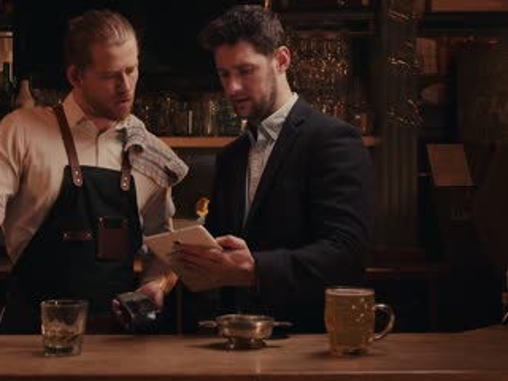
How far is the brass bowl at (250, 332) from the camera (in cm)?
249.8
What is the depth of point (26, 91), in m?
5.33
